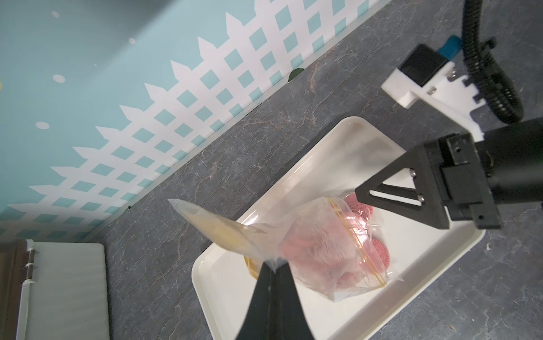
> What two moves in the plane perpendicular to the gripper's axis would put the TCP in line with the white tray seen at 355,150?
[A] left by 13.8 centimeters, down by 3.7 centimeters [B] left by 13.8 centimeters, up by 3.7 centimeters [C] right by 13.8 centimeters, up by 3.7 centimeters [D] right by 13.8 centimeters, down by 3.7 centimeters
[D]
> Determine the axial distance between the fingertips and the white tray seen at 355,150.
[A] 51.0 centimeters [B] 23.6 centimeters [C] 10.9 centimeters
[B]
